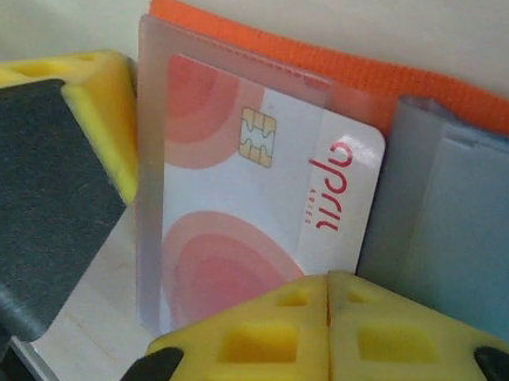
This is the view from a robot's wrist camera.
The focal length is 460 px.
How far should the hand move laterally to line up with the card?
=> It comes to 1.2 centimetres to the left.
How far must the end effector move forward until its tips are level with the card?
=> Something like 1.6 centimetres.
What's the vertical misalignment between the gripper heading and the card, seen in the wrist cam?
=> Offset is 1.9 centimetres up.
